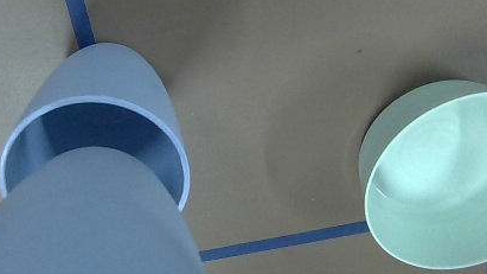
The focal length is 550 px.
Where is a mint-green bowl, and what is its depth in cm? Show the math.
Pixel: (456, 154)
Opposite edges: (456, 81), (456, 267)
Apparent span = 267 - 81 = 186 px
Actual span ≈ 11.5 cm
Depth = focal length · actual span / apparent span = 550 · 11.5 / 186 = 34.0 cm
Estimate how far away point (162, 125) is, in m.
0.21
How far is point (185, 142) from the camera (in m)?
0.34
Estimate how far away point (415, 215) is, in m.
0.36
